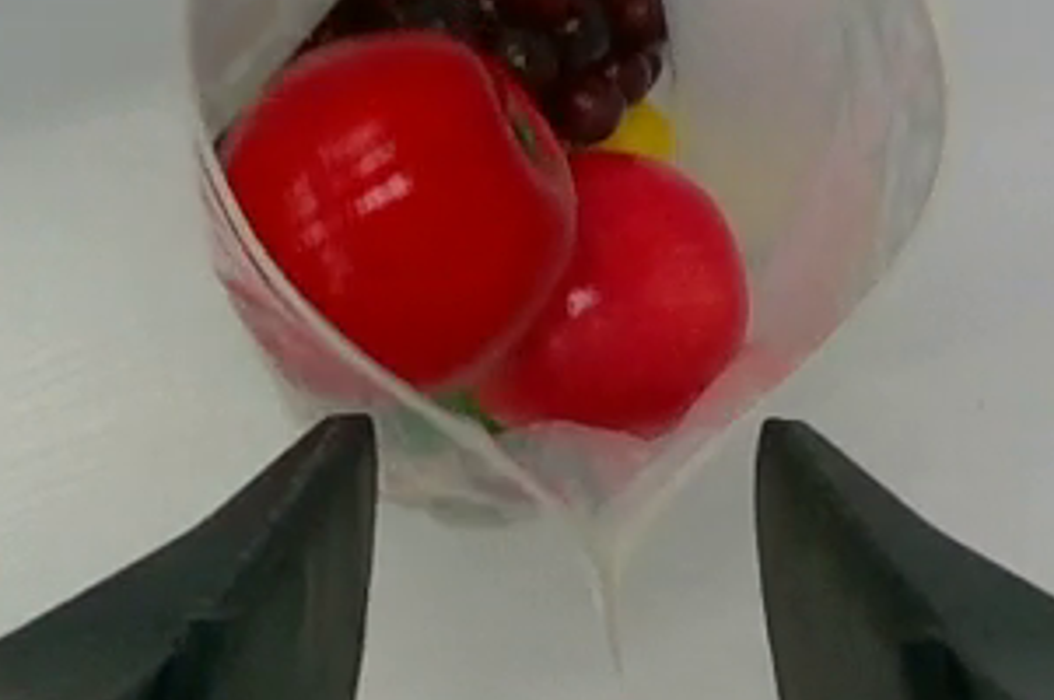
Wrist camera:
how wide the big red round fruit located at (397, 173) is? Measure in mm. Answer in a sentence.
=> The real width of the big red round fruit located at (397, 173) is roughly 66 millimeters.
Say the depth of the big red round fruit located at (397, 173). Measure in mm. Answer in a sentence.
=> From where the picture was taken, the big red round fruit located at (397, 173) is about 247 millimeters away.
